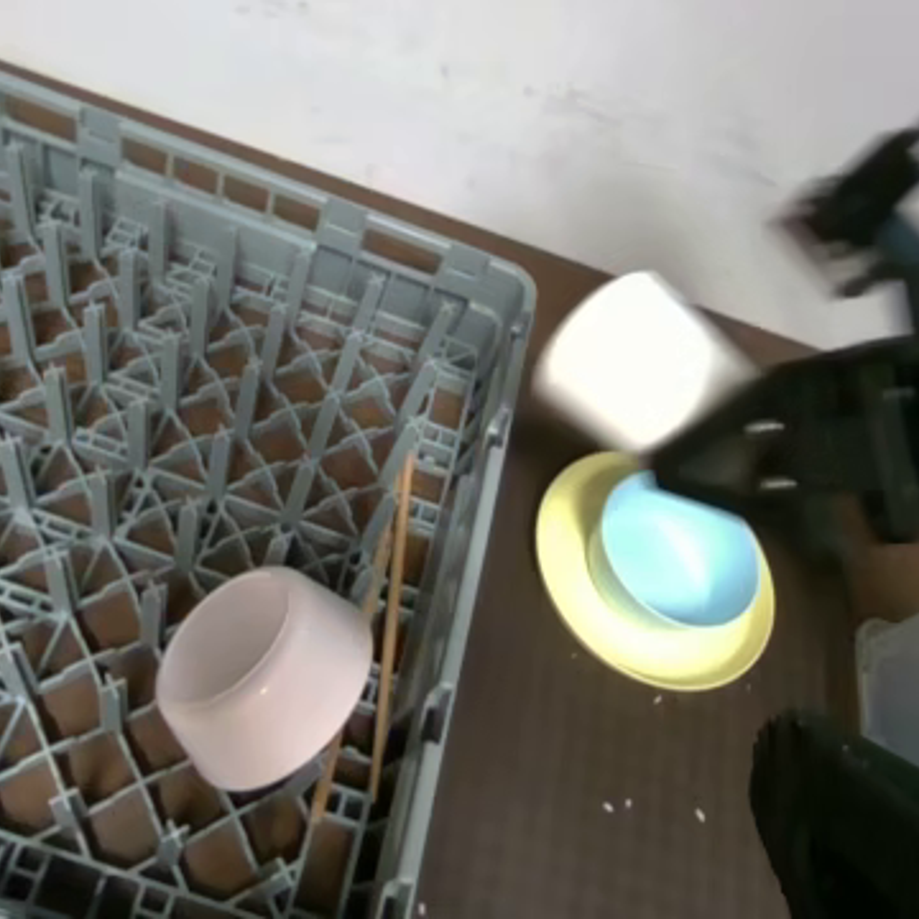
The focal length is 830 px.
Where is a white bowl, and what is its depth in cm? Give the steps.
Pixel: (264, 667)
Edges: (184, 752), (337, 599)
Span in the image = sqrt((337 - 184)^2 + (752 - 599)^2) = 216 px
True span: about 10.8 cm
Depth = focal length * true span / span in the image = 830 * 10.8 / 216 = 41.5 cm
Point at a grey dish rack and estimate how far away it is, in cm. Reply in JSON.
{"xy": [77, 384], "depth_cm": 57.8}
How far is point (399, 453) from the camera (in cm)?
59.7
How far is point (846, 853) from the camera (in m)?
0.079
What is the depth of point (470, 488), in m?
0.528
